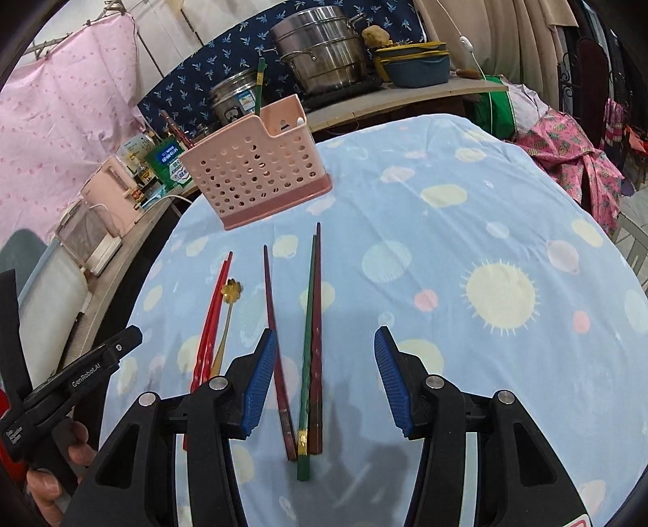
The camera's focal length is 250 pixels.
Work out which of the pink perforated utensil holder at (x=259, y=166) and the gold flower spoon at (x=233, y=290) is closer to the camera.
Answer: gold flower spoon
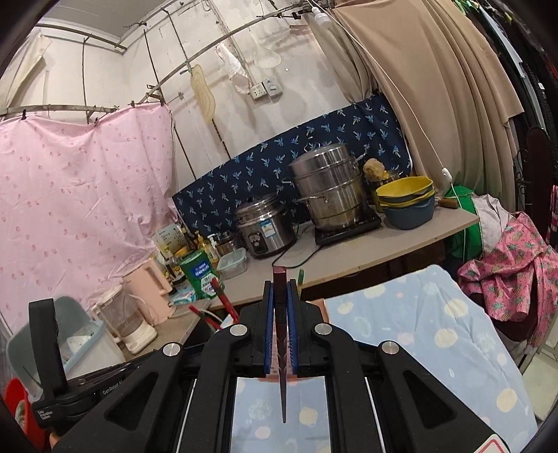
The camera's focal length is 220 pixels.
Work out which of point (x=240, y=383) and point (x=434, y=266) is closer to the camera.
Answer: point (x=240, y=383)
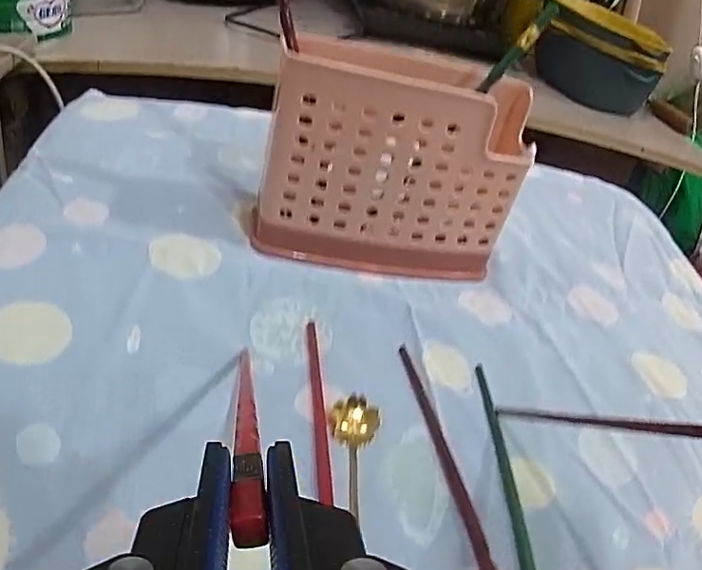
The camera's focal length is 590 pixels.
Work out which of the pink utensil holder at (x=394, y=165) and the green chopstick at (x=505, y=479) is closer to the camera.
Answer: green chopstick
